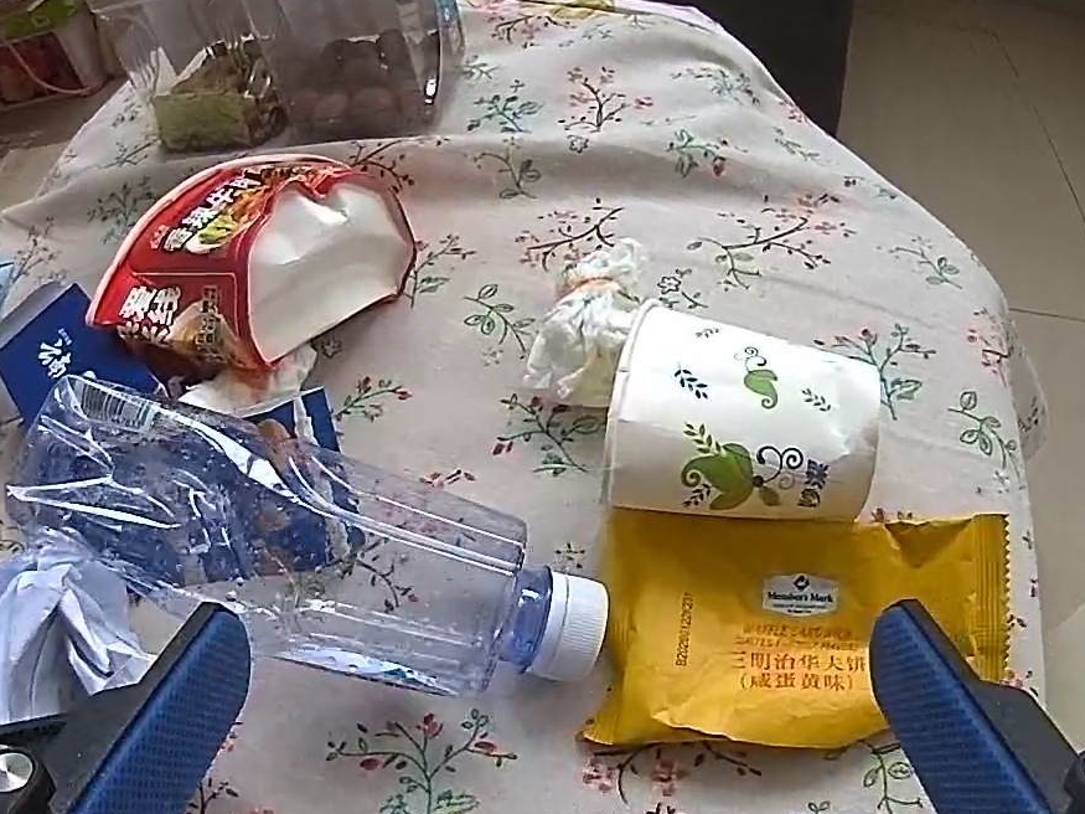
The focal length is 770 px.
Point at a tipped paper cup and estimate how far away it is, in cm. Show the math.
Location: (750, 422)
Opposite edges: (608, 399), (876, 464)
Span in pixels = √((876 − 608)² + (464 − 399)²) = 276 px
True span ≈ 8.0 cm
Distance = focal length × true span ÷ span in pixels = 770 × 8.0 ÷ 276 = 22.3 cm
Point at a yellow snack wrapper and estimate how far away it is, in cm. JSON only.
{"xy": [763, 645], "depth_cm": 21.3}
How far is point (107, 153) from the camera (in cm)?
42.6
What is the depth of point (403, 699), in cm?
22.2
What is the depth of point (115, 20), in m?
0.325
